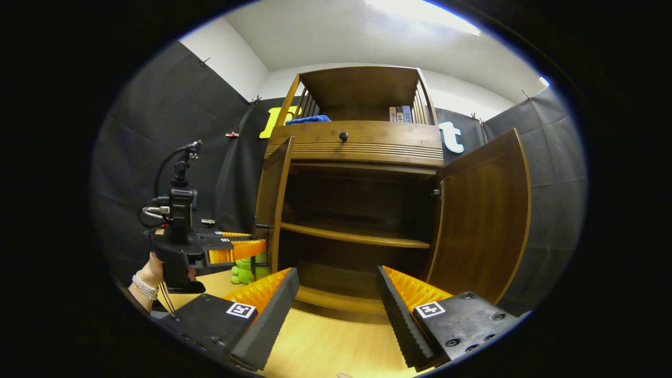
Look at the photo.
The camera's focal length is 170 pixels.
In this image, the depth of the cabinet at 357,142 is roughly 46.6 cm.
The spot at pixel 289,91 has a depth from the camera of 65.3 cm.
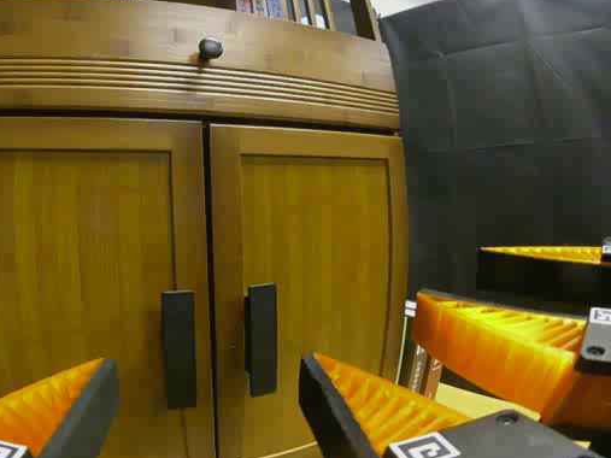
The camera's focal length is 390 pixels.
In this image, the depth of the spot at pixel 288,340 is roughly 43.9 cm.
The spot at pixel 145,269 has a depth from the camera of 34.6 cm.
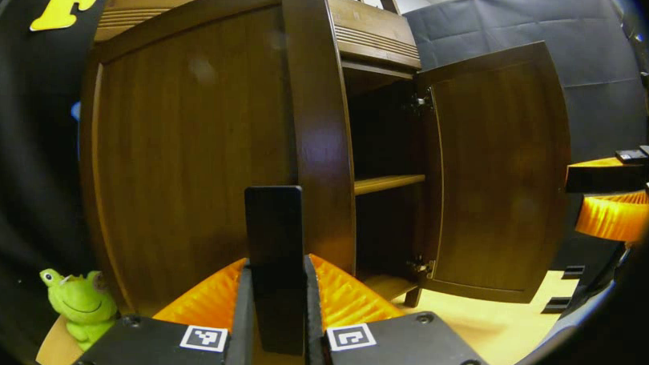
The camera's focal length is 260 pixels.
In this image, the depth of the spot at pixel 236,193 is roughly 15.9 cm.
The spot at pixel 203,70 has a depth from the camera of 15.2 cm.
